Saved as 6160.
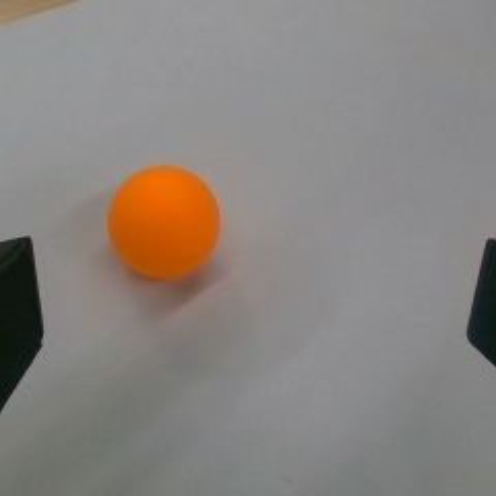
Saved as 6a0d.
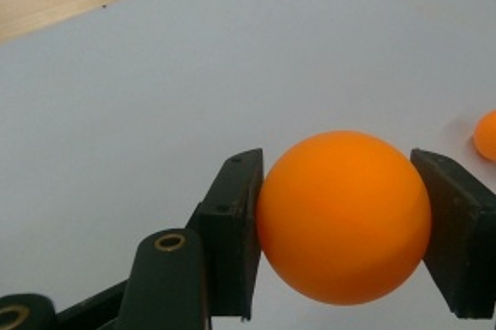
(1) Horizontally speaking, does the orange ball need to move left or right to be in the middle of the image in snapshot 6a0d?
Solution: left
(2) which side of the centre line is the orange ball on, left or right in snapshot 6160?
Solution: left
